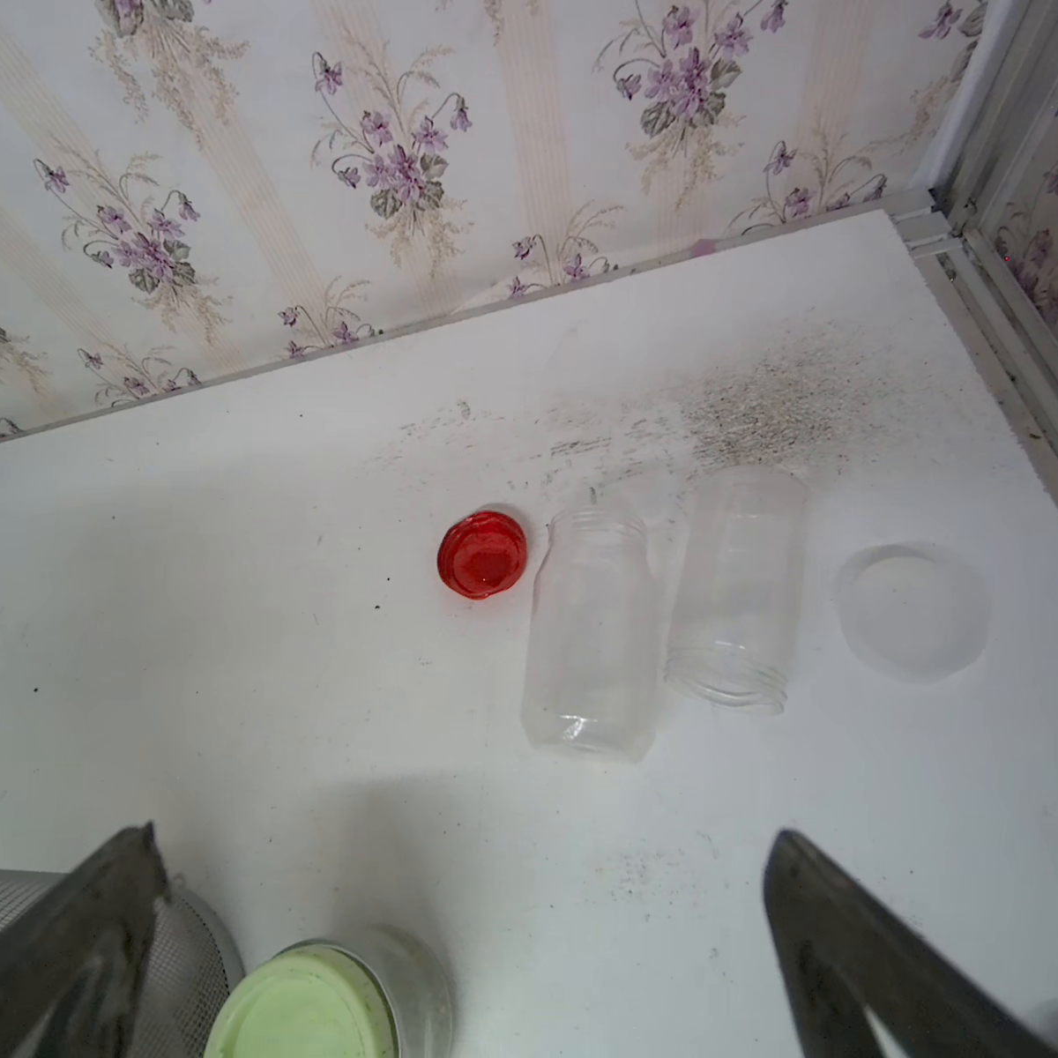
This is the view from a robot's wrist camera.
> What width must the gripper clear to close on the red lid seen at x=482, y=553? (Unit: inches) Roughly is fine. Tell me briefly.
About 3 inches.
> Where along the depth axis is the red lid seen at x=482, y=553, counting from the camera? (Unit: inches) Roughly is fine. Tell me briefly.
Somewhere near 17 inches.
